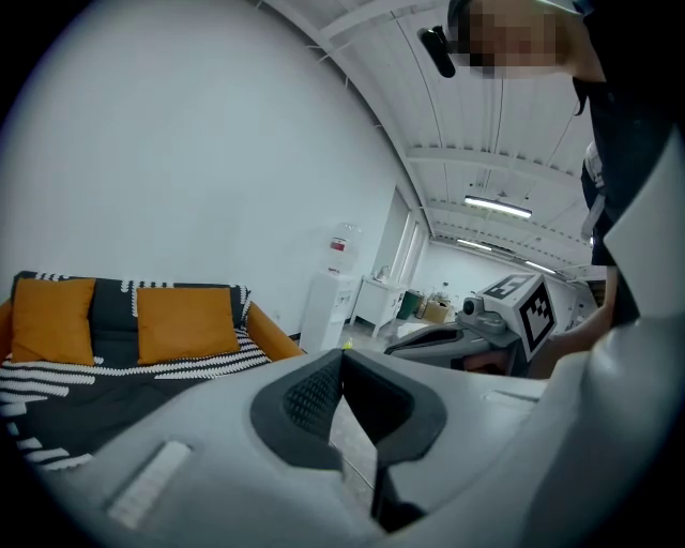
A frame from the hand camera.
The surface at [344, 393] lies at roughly 9.7 cm from the camera.
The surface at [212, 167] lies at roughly 71.0 cm from the camera.
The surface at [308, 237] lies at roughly 143.4 cm from the camera.
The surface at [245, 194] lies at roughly 92.5 cm from the camera.
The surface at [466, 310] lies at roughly 15.9 cm from the camera.
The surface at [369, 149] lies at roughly 170.4 cm from the camera.
